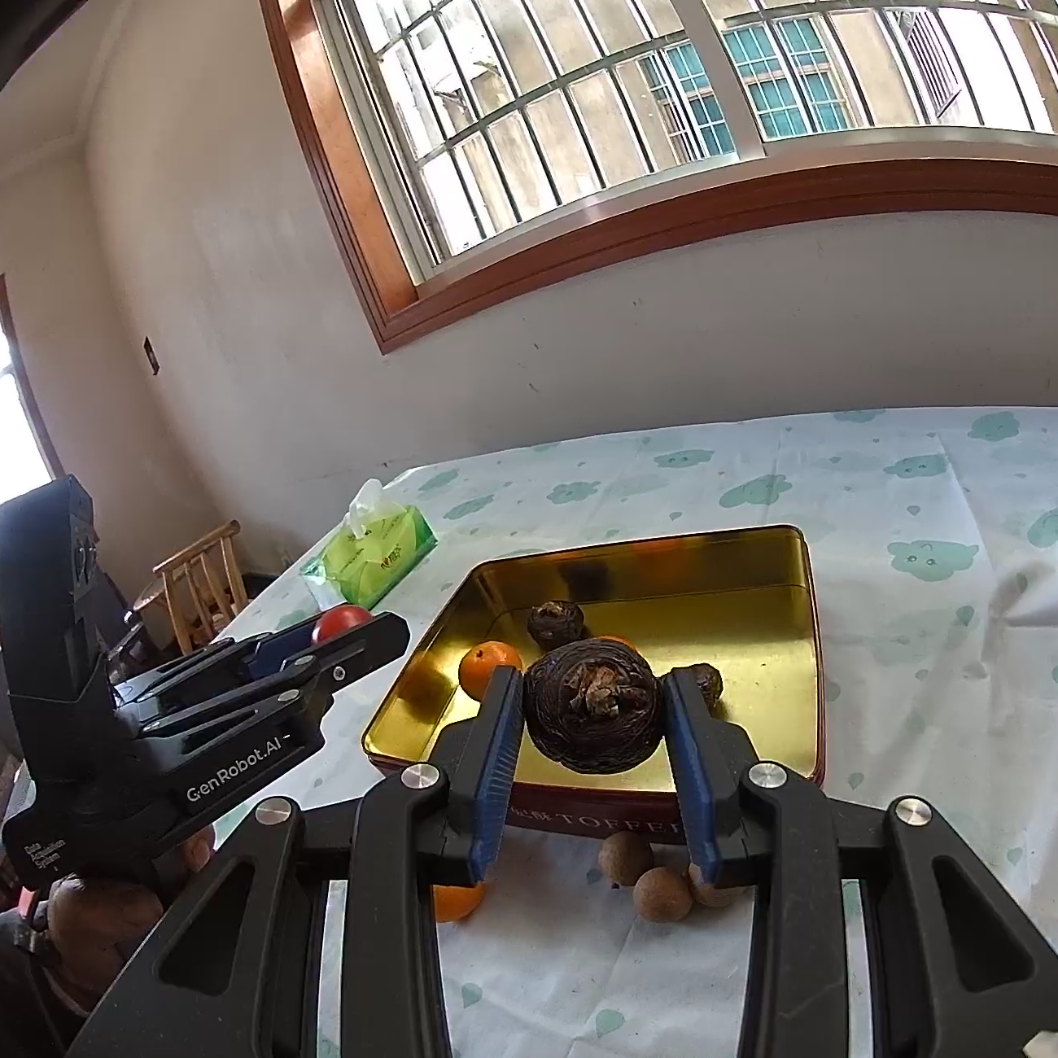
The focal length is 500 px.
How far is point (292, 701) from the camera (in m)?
0.120
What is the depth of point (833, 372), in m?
0.574
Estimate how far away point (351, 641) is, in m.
0.167
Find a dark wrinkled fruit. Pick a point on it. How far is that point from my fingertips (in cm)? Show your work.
Where the fingertips would meet: pixel (597, 691), depth: about 12.9 cm
Dark wrinkled fruit: pixel (593, 714), depth: about 11.0 cm
Ahead = object depth - fingertip depth = 11.0 - 12.9 = -1.9 cm
Right of the fingertips: about -0.1 cm
Down from the fingertips: about 0.0 cm
Straight-line distance = sqrt(ahead^2 + right^2 + down^2) = sqrt((-1.9)^2 + (-0.1)^2 + 0.0^2) = 1.9 cm
